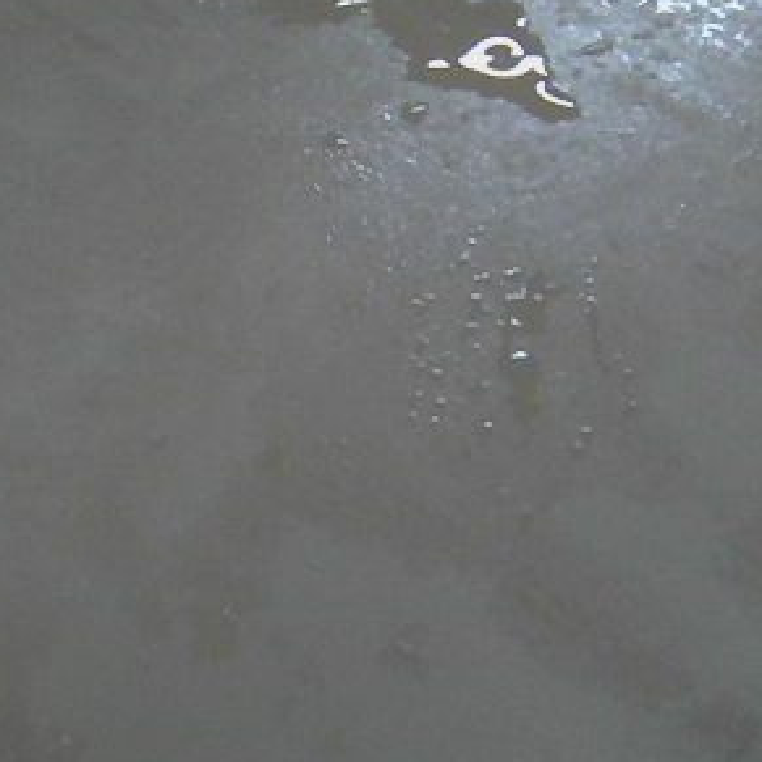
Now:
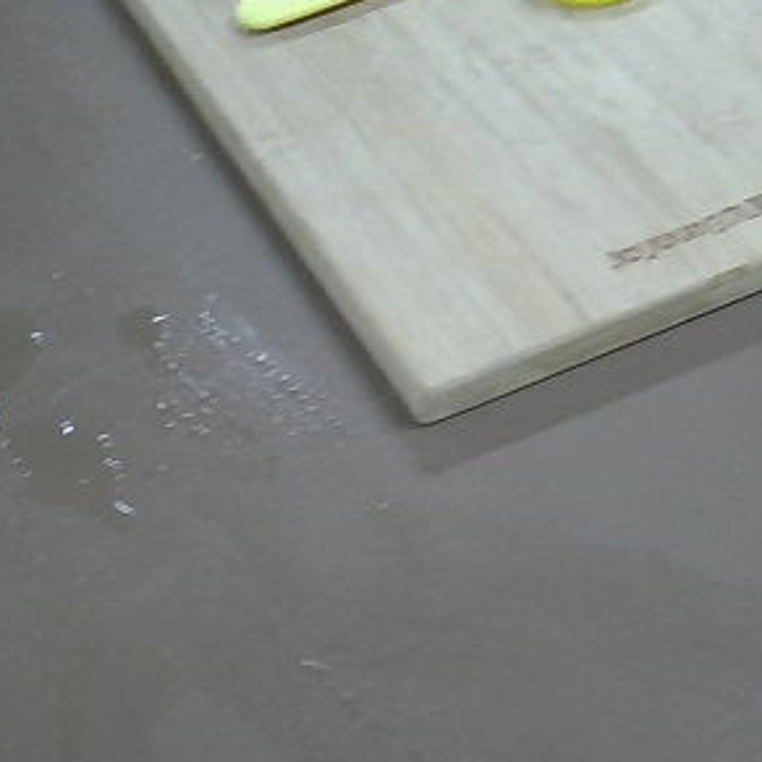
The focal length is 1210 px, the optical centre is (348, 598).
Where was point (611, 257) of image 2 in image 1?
out of view
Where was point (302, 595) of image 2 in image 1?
out of view
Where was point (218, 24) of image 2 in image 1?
out of view
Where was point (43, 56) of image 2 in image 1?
out of view
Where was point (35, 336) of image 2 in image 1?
out of view
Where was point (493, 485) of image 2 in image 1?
out of view
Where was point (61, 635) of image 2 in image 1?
[492, 255]
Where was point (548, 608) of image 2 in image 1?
out of view
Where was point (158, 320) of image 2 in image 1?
out of view
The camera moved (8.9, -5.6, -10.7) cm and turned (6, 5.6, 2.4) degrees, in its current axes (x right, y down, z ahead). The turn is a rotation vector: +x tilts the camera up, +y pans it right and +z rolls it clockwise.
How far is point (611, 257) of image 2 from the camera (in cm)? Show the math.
In image 1: out of view, so can't triangulate
Depth ≈ 42.2 cm
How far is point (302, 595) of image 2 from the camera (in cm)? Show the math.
In image 1: out of view, so can't triangulate
Depth ≈ 36.9 cm
